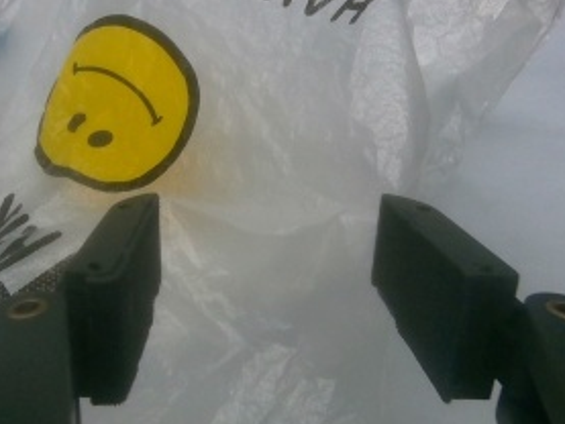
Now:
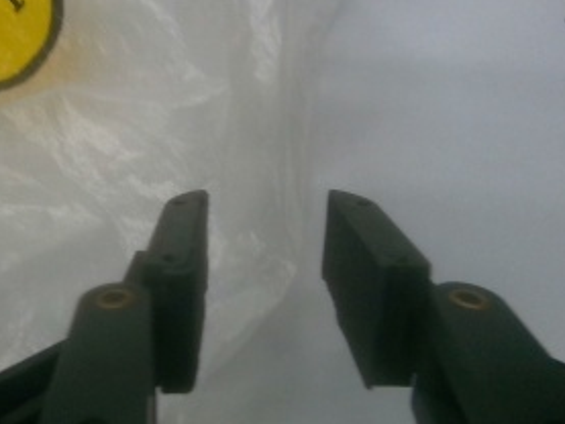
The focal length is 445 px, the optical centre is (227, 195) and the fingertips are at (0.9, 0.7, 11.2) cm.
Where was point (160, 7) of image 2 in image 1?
[279, 146]
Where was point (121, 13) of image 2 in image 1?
[242, 144]
